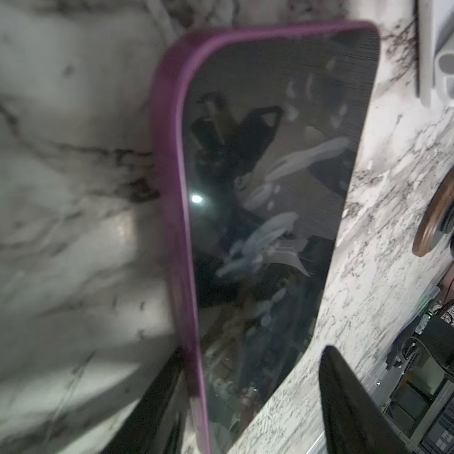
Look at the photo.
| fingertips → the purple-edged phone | 3 inches |
